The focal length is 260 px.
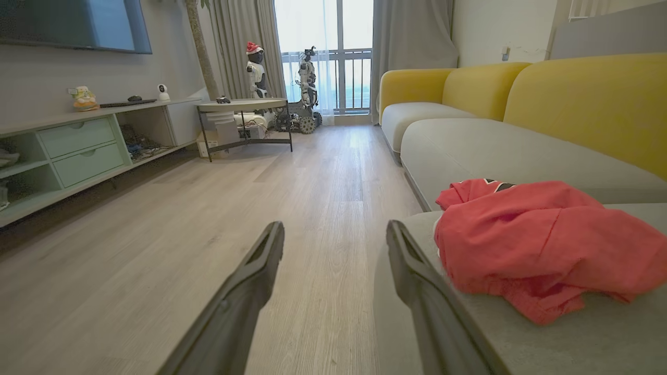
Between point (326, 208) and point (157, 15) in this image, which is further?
point (157, 15)

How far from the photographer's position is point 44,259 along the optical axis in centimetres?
104.1

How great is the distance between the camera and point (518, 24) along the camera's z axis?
1861 millimetres

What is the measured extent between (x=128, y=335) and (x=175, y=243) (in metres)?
0.457

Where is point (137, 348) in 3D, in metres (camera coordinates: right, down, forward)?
(-0.505, 0.419, 0.656)

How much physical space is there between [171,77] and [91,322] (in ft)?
8.095

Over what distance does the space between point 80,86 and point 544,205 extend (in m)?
2.432

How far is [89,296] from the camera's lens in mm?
836

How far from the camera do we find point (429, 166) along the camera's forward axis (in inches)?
42.42

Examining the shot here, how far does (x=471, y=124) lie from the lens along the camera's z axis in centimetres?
133.3

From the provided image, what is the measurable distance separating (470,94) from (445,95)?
625 millimetres

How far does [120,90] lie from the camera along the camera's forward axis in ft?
6.383

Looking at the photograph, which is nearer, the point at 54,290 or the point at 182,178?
the point at 54,290

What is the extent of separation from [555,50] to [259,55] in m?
2.931

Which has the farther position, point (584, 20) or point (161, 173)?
point (161, 173)

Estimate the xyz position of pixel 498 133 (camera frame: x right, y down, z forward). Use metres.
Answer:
(0.704, -0.226, 1.089)

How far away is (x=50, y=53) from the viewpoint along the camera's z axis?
58.37 inches

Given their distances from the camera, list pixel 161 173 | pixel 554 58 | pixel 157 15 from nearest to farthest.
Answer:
pixel 554 58 < pixel 161 173 < pixel 157 15

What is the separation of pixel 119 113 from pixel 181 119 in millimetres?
438

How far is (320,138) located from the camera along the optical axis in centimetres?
296.1

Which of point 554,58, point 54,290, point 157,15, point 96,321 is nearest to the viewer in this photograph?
point 96,321

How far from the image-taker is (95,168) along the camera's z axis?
4.687 ft

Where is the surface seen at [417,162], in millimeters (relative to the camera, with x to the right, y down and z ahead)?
(412, -116, 1254)
